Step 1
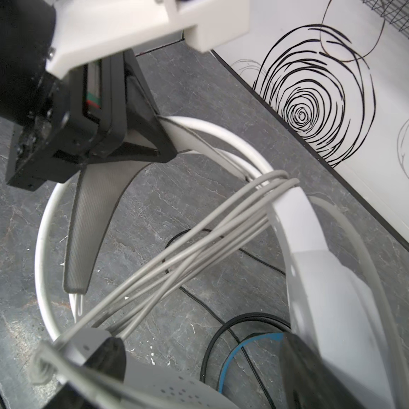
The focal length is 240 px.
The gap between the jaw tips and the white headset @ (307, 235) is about 2.8 in.
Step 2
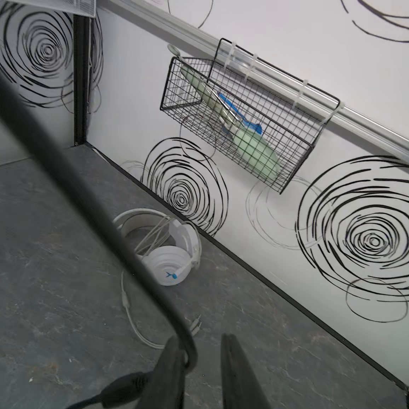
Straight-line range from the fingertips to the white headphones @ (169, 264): 15.8 in.
